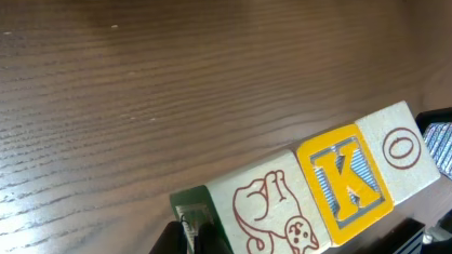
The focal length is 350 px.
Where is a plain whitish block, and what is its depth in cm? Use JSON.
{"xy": [407, 165], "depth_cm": 11.2}
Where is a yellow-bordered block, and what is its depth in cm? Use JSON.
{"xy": [346, 184], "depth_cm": 10.4}
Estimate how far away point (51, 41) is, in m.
0.16
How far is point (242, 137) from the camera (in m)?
0.25
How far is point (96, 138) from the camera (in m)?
0.19
